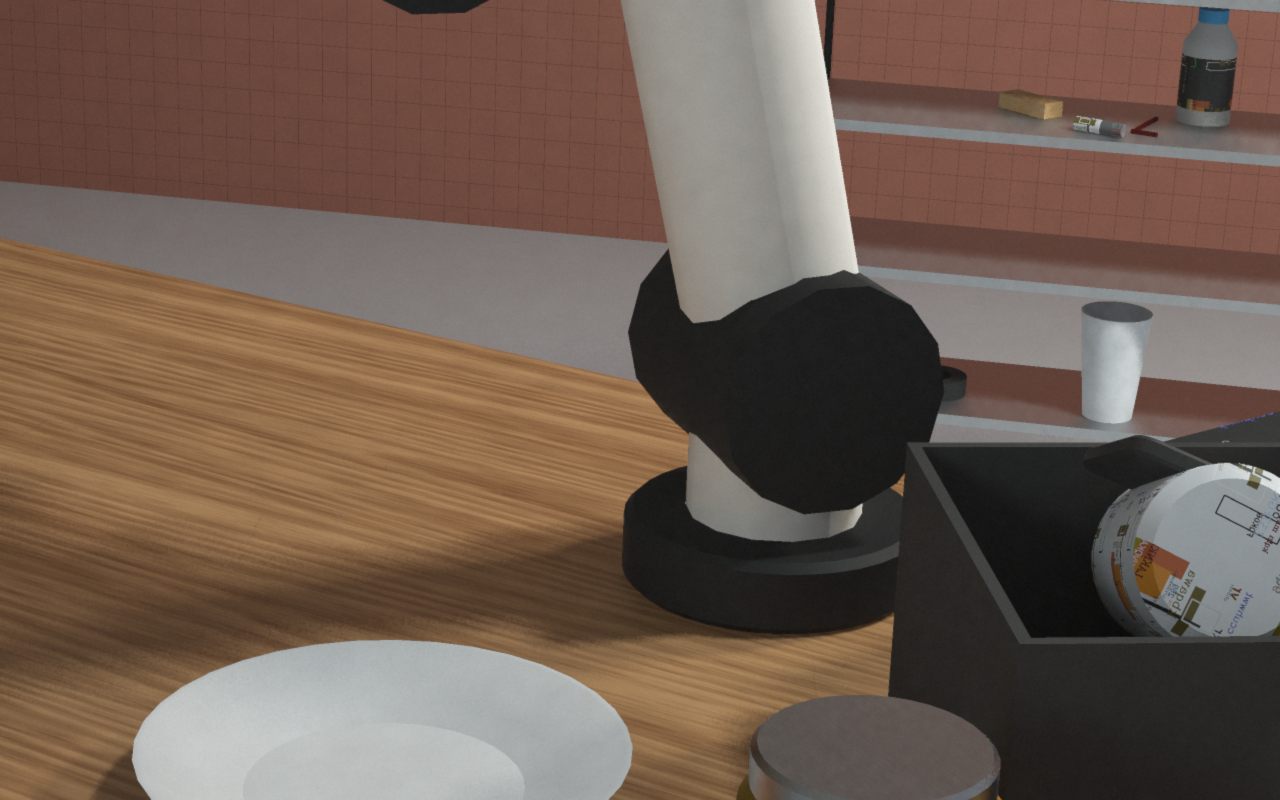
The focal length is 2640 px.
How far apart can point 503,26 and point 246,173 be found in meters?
0.531

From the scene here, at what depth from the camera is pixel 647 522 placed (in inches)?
48.39

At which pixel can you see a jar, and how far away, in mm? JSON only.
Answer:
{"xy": [1193, 554], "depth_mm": 986}

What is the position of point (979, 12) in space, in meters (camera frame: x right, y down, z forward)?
(0.534, -0.610, 4.154)

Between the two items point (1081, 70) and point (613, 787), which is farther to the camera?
point (1081, 70)

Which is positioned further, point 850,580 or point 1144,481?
point 850,580

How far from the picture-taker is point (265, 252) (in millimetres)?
4243

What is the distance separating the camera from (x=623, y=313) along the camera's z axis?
157.66 inches

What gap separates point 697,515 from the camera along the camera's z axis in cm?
123.3

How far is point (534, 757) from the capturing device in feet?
3.481

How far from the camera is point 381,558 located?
1.267 meters

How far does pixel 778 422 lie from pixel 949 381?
1.584 metres

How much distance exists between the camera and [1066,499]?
1.106 m

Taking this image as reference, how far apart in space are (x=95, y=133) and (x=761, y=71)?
3.558 meters

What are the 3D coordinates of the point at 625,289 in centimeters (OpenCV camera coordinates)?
(-2.3, -17.3, 412.3)

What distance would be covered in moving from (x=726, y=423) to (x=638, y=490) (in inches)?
4.70

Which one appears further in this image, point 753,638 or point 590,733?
point 753,638

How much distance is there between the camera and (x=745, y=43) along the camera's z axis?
1.123 meters
